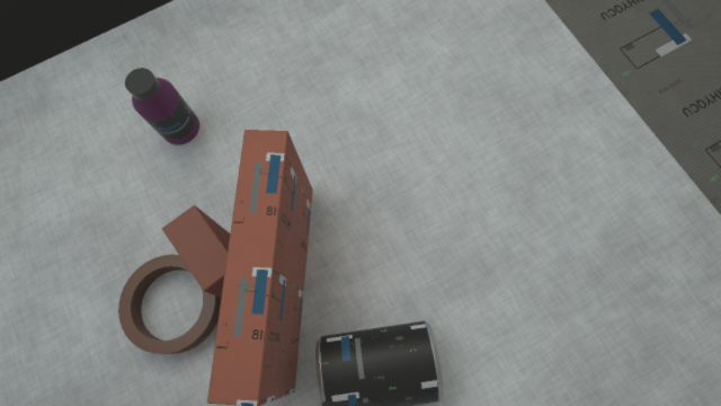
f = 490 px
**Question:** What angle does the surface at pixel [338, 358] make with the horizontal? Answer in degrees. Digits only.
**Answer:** 23

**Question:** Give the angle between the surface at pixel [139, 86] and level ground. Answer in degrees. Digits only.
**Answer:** 0

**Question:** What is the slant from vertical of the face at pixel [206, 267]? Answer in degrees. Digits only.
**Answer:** 90

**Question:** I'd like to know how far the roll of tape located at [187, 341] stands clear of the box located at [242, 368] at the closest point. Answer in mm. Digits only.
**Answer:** 50

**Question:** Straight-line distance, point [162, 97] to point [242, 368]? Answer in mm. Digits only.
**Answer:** 300

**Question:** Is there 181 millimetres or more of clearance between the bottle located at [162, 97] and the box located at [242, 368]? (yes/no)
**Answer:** No

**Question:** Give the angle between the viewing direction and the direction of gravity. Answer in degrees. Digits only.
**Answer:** 17

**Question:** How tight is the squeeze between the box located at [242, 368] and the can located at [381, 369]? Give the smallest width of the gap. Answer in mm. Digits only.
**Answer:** 24

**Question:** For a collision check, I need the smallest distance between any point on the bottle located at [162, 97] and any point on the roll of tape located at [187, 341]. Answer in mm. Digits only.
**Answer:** 138

